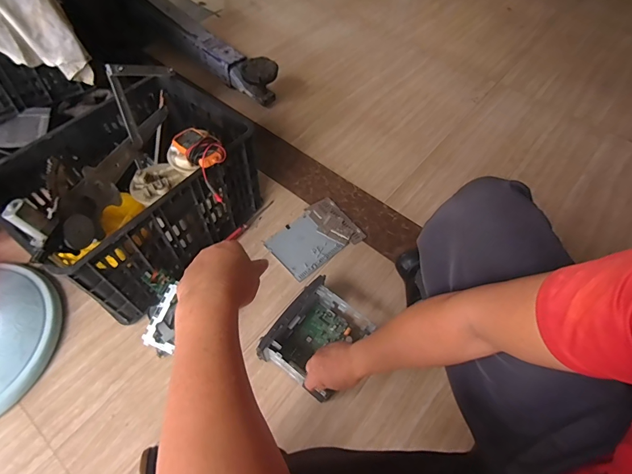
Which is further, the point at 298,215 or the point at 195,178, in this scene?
the point at 298,215

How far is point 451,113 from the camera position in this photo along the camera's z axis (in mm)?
1333

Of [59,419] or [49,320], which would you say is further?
[49,320]

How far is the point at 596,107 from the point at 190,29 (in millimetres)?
1605

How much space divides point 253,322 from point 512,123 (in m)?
1.169

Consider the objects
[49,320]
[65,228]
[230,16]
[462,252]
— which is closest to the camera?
[462,252]

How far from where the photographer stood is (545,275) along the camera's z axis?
1.168ft

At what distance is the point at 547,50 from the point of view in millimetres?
1621

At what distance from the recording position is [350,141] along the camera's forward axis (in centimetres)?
123.5

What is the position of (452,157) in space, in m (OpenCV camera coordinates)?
(0.465, -0.270, 1.219)

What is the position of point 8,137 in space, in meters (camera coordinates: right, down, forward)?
(-0.759, -0.246, 0.884)

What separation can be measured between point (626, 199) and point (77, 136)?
1.582 metres

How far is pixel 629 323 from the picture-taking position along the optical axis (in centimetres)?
25.8

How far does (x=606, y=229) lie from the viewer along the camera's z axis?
3.465ft

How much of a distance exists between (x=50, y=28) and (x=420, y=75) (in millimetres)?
1158

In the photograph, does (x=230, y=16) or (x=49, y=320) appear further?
(x=230, y=16)

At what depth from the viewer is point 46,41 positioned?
0.806 metres

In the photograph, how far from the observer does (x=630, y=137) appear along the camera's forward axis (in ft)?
4.347

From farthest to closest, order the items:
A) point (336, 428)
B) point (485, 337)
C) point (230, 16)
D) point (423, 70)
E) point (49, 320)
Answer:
point (230, 16) → point (423, 70) → point (49, 320) → point (336, 428) → point (485, 337)

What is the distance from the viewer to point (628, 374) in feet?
0.909

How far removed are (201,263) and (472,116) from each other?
128.9 centimetres

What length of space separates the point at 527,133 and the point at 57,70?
4.805 ft

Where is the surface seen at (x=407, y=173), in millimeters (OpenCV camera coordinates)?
(299, -207, 1168)
